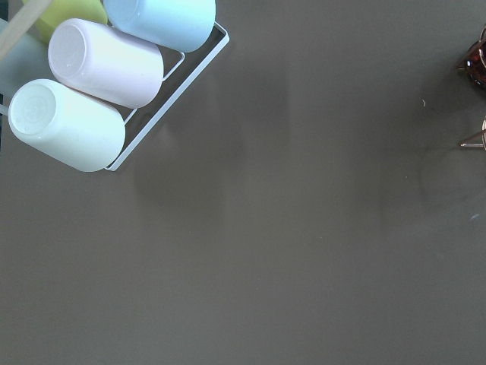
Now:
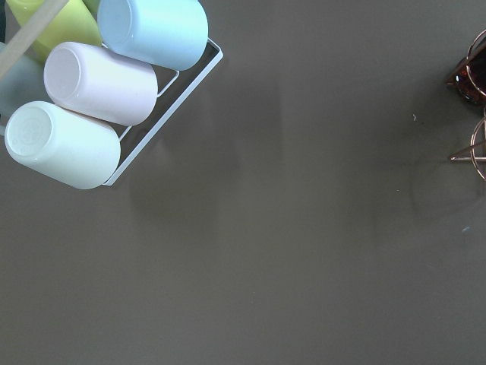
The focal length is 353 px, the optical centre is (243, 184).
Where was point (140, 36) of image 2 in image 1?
[147, 13]
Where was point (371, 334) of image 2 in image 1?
[377, 321]
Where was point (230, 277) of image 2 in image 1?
[235, 264]
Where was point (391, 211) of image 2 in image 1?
[399, 198]
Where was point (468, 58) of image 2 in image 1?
[481, 41]
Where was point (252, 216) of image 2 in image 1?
[258, 202]
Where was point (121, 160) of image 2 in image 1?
[126, 143]
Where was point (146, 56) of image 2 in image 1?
[152, 35]
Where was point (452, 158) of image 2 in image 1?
[463, 144]
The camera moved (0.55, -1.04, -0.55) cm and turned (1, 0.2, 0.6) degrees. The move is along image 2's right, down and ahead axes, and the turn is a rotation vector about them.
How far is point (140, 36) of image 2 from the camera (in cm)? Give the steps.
Match in image 1: (147, 13)
Lens distortion: small
Corrected for the turn = (147, 13) rotated by (-1, -0.2, -0.6) degrees = (145, 21)
Parallax in y = 21 - 36 = -15 px
Pixels from centre = 21 - 184 = -163 px
Depth = (focal length × move down - pixels from centre × move ahead) / parallax = (353 × (-1.04) - (-163) × (-0.55)) / (-15) = (-367.12 - 89.65) / (-15) = -456.77 / (-15) = 30.5 cm
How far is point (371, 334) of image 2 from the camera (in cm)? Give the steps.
Match in image 1: (377, 321)
Lens distortion: small
Corrected for the turn = (377, 321) rotated by (-1, -0.2, -0.6) degrees = (378, 327)
Parallax in x = 378 - 371 = 7 px, too small to triangulate
Depth ≈ 39.3 cm
